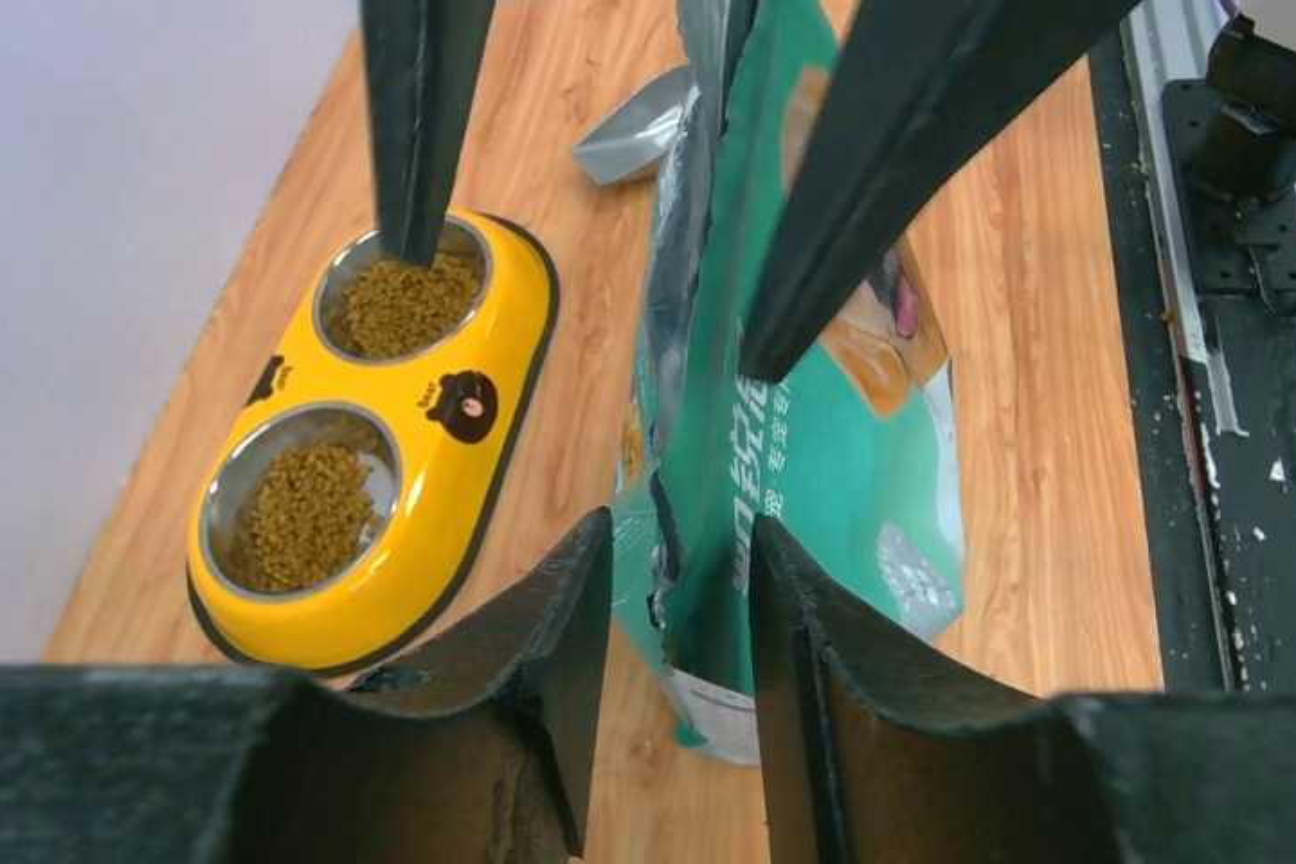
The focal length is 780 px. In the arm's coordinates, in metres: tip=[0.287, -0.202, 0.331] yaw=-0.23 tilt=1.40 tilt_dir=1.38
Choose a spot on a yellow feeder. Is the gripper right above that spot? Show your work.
Yellow feeder: pixel (422, 413)
Spot straight below the gripper: (679, 530)
Error right in the image ≈ -0.230 m
Error up in the image ≈ 0.202 m
Image right, in the arm's axes = (cos(yaw), sin(yaw)) = (cos(-0.23), sin(-0.23)) = (0.974, -0.228)
Image up, in the arm's axes = (-sin(yaw), cos(yaw)) = (0.228, 0.974)
Move = error right × image right + error up × image up = -0.230 × (0.974, -0.228) + 0.202 × (0.228, 0.974) = (-0.178, 0.249) m
Target = tip + move = (0.287, -0.202) + (-0.178, 0.249) = (0.109, 0.047) m
Distance to move = √((-0.178)² + 0.249²) = 0.306 m
Lined up (within 0.02 m)? 0.306 ≥ 0.02, so no
